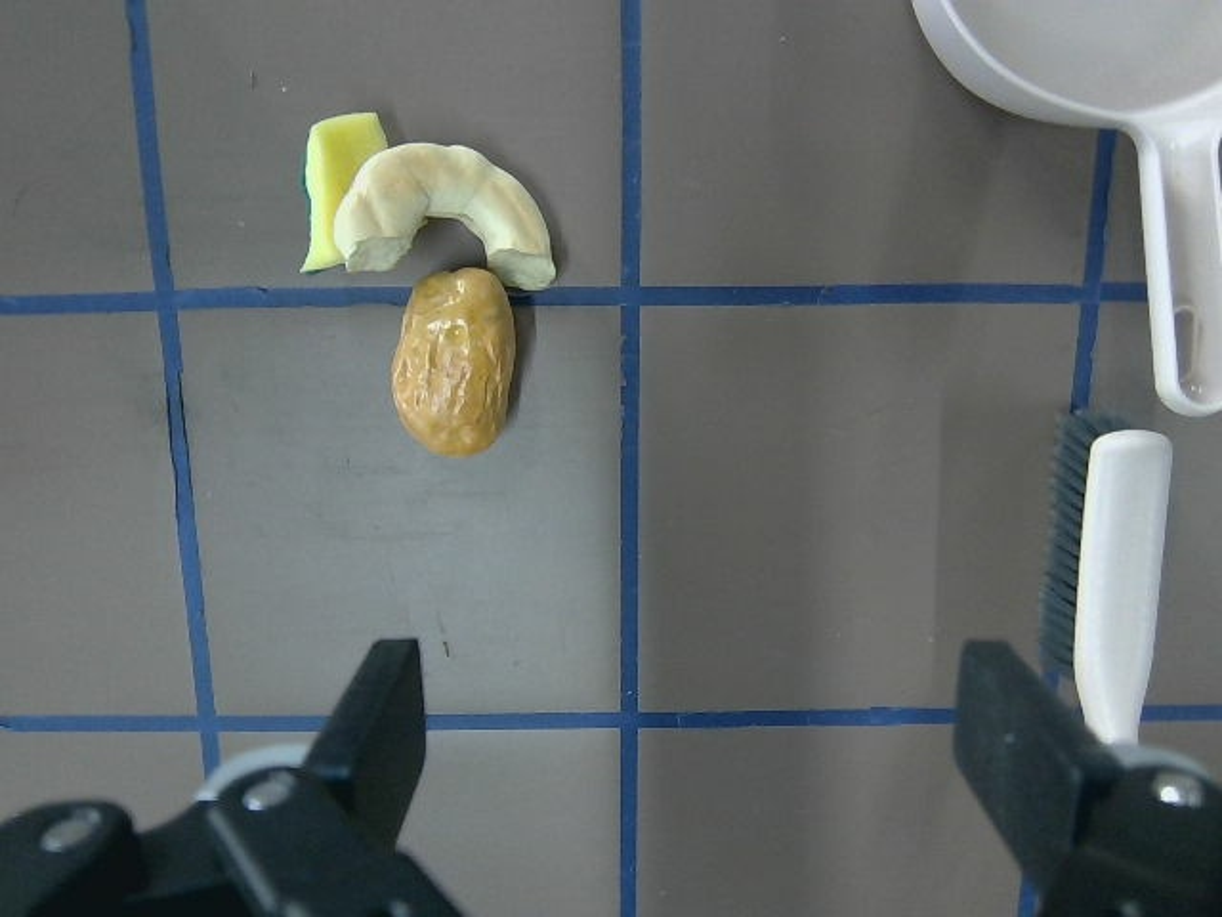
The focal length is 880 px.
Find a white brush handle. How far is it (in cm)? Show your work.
Position in the image: (1131, 459)
Endpoints: (1076, 582), (1158, 589)
Apparent size = sqrt((1158 - 1076)^2 + (589 - 582)^2) = 82 px
Physical size ≈ 4.1 cm
Depth = focal length * physical size / apparent size = 880 * 4.1 / 82 = 44.0 cm
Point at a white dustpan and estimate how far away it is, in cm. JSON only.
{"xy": [1127, 65], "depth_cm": 44.8}
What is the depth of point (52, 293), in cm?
45.7
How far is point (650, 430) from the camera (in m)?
0.47
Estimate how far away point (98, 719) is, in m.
0.48
